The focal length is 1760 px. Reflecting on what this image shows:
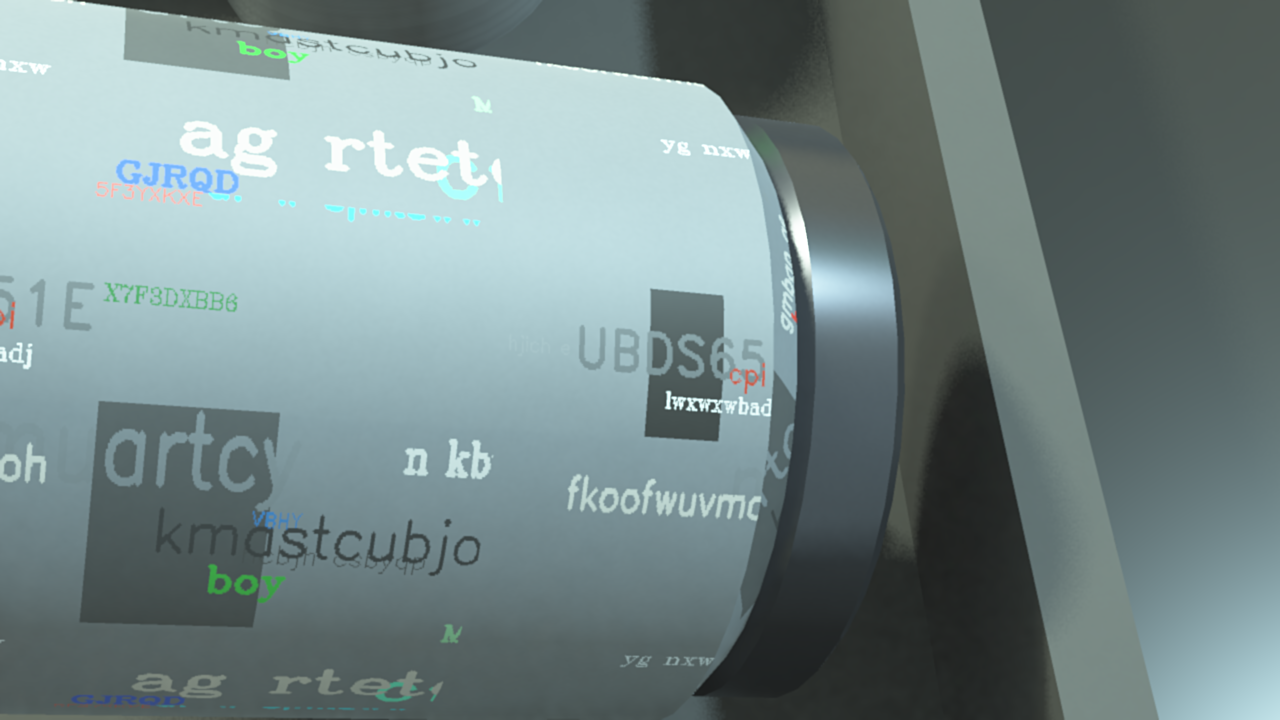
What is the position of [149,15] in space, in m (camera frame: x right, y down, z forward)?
(-0.060, -0.042, 0.214)

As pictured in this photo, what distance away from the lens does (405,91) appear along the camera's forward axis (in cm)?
21.0

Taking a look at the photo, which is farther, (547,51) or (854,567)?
(547,51)

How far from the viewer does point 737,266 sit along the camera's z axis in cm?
20.9

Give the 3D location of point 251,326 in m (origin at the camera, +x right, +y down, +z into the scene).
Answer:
(-0.042, -0.004, 0.189)

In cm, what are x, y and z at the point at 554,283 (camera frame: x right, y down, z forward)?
(-1.0, -0.9, 20.1)

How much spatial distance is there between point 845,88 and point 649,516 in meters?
0.18

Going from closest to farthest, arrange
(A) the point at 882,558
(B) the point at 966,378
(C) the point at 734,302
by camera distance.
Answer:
(C) the point at 734,302 < (B) the point at 966,378 < (A) the point at 882,558

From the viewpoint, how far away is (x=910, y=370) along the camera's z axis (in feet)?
1.01

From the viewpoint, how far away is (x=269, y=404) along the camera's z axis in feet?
0.62

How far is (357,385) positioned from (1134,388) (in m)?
0.19

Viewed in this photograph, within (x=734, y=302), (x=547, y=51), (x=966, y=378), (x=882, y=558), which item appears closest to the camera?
(x=734, y=302)

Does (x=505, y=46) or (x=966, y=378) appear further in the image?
(x=505, y=46)

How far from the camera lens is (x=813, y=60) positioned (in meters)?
0.38

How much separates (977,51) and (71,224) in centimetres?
15.7

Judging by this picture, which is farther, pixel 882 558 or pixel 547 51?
pixel 547 51

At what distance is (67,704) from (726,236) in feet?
0.31

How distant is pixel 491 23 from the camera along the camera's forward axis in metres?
0.38

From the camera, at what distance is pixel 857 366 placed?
21.5cm

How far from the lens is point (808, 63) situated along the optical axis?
1.257 ft

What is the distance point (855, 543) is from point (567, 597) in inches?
1.47

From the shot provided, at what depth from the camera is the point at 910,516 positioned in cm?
31.7
